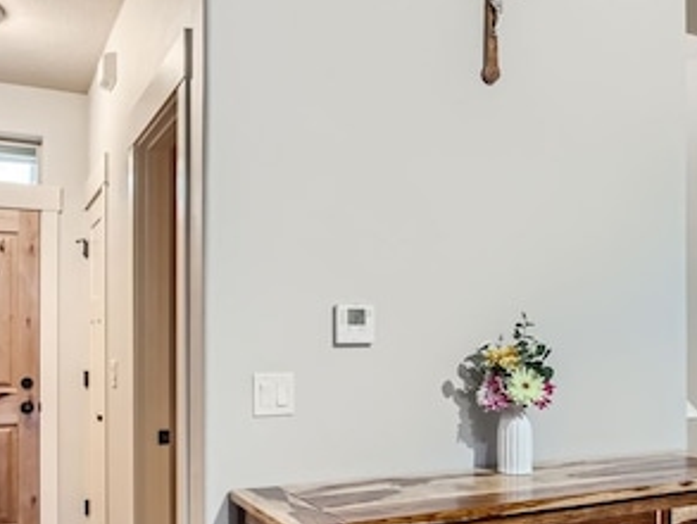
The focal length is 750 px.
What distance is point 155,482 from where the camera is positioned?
2.82 metres

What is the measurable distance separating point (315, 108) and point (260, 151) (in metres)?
0.22

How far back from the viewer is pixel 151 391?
2806mm

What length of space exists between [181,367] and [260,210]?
51 cm

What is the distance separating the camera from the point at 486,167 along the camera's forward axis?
2.43 m

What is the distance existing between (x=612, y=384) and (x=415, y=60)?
1273 mm

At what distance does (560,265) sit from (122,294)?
1.74 metres

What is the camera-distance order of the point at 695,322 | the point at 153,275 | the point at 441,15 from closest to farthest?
the point at 441,15 < the point at 153,275 < the point at 695,322

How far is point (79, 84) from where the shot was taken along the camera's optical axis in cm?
442

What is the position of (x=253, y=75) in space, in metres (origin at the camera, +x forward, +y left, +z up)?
(2.10, 0.26, 0.50)

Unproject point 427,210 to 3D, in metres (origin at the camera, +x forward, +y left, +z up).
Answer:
(2.31, -0.24, 0.15)

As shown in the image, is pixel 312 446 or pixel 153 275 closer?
pixel 312 446

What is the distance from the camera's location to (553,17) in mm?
2606

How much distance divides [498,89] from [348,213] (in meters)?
0.70

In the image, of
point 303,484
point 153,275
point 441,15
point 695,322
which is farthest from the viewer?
point 695,322

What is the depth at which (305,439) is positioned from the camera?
6.72 feet

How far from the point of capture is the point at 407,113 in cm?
232

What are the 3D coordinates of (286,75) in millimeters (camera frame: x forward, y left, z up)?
(2142, 170, 507)

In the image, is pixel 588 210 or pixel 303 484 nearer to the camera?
pixel 303 484

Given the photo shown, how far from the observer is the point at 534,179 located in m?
2.51

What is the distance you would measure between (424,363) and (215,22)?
1.11 meters

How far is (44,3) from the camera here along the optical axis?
337cm

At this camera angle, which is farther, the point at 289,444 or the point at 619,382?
the point at 619,382
